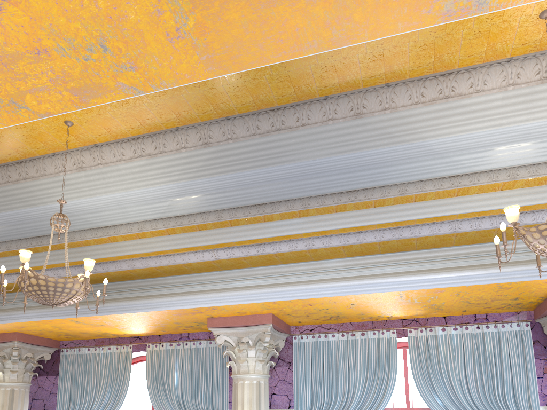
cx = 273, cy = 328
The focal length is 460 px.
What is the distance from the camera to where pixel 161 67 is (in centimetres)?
198

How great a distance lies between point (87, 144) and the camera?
5.45 m

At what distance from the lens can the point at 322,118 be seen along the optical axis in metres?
4.73

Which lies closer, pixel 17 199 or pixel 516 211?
pixel 516 211

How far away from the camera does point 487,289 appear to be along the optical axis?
18.3 ft

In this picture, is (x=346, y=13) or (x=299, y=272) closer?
(x=346, y=13)

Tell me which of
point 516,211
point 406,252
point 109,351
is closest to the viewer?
point 516,211

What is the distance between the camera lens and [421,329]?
707 centimetres

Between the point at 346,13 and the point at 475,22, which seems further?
the point at 475,22

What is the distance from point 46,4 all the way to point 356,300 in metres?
4.86

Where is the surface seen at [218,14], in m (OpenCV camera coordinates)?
(-0.21, -1.18, 1.72)

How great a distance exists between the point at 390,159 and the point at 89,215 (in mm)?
3907

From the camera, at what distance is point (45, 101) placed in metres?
2.18

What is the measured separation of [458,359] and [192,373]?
441 centimetres

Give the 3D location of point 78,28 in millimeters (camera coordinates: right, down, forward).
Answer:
(-756, -1162, 1772)

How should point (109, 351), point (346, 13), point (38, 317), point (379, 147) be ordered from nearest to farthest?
point (346, 13), point (379, 147), point (38, 317), point (109, 351)

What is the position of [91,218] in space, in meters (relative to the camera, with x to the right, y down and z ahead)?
(-2.44, -1.47, 6.12)

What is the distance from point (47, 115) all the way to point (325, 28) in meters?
1.43

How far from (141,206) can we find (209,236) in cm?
96

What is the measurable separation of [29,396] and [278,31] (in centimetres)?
921

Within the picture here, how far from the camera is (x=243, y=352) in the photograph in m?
7.00

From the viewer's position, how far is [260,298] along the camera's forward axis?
610 cm

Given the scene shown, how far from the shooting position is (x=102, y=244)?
628 cm
